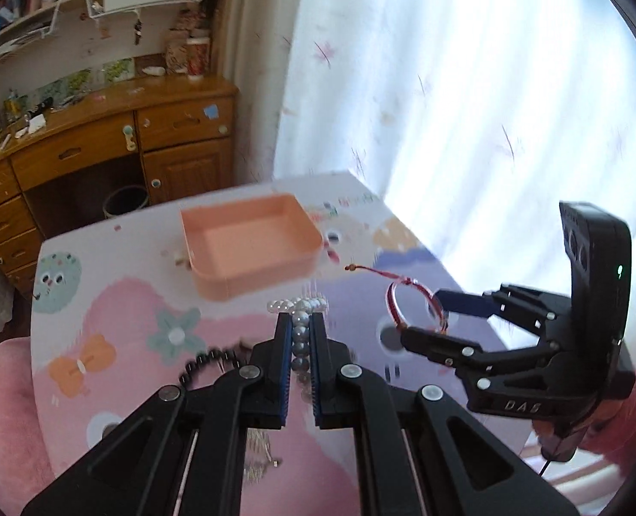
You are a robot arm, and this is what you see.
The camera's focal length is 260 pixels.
What's the distance between the table @ column 136, row 305 and the bright curtain @ column 480, row 86?
=> 0.559 meters
Estimate the distance between the camera and the dark bin @ column 125, row 200.
=> 0.963 meters
I'm wondering how far the empty pink tray @ column 248, row 244 is from the dark bin @ column 125, row 200.
=> 1.005 meters
